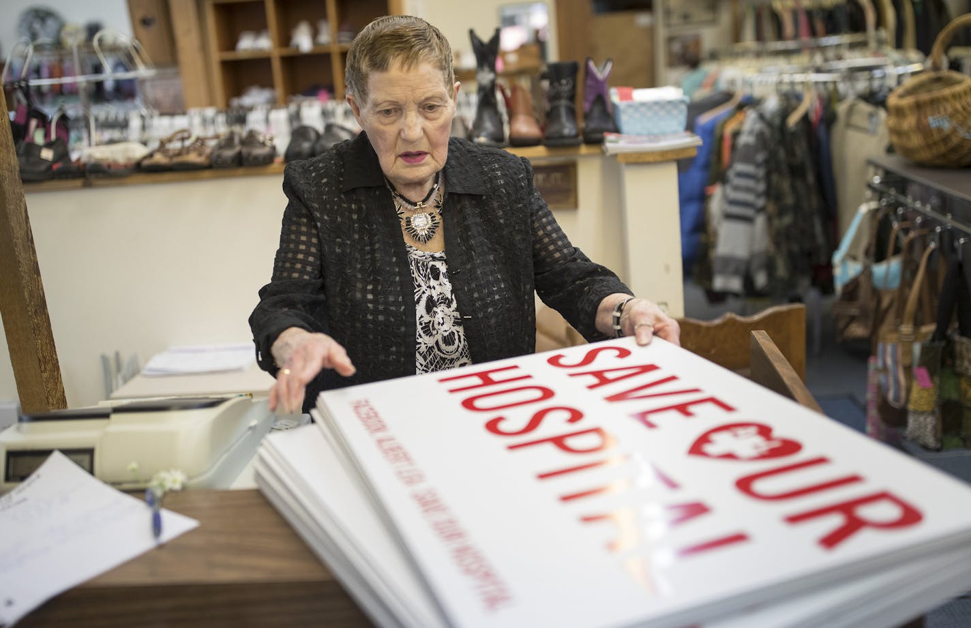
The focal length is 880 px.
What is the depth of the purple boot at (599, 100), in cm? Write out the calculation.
Endpoints: (591, 58), (590, 143)
Actual size: about 28.8 cm
Size in the image = sqrt((591 - 590)^2 + (143 - 58)^2) = 85 px
Distance from the camera = focal length * actual size / size in the image = 880 * 28.8 / 85 = 298.2 cm
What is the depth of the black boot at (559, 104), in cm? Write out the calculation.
Endpoints: (562, 61), (562, 147)
Actual size: about 29.1 cm
Size in the image = 147 - 61 = 86 px
Distance from the camera = focal length * actual size / size in the image = 880 * 29.1 / 86 = 297.8 cm
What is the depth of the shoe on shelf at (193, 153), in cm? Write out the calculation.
Endpoints: (171, 158), (211, 157)
Actual size: about 14.0 cm
Size in the image = sqrt((211 - 171)^2 + (158 - 157)^2) = 40 px
Distance from the camera = focal length * actual size / size in the image = 880 * 14.0 / 40 = 308.0 cm
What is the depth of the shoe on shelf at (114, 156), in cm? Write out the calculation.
Endpoints: (79, 160), (149, 150)
Actual size: about 25.2 cm
Size in the image = sqrt((149 - 79)^2 + (160 - 150)^2) = 71 px
Distance from the camera = focal length * actual size / size in the image = 880 * 25.2 / 71 = 312.3 cm
